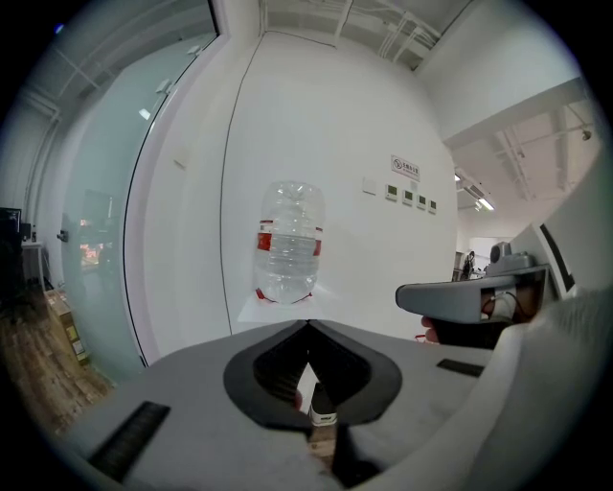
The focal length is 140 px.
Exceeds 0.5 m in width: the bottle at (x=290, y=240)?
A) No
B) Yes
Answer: A) No
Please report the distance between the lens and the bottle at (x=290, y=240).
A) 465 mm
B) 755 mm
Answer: A) 465 mm
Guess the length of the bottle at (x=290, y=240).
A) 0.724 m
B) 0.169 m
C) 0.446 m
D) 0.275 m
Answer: C) 0.446 m
